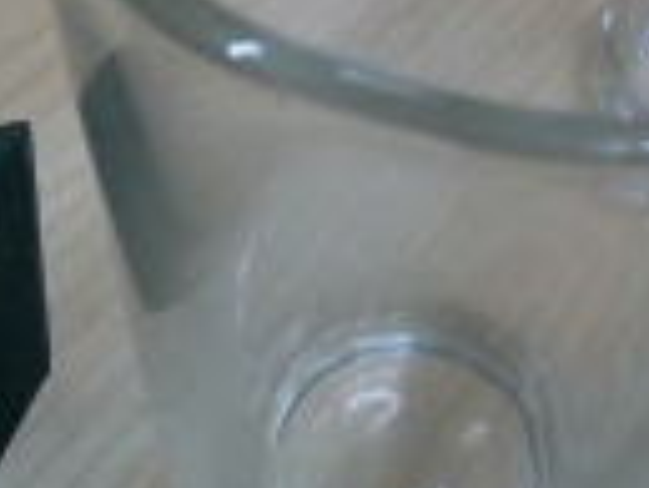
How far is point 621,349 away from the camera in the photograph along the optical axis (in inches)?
2.44

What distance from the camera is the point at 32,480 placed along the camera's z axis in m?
0.154

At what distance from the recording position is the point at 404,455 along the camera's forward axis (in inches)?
3.35

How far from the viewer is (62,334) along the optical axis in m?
0.168

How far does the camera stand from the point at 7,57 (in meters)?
0.200

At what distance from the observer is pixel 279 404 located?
0.072 metres
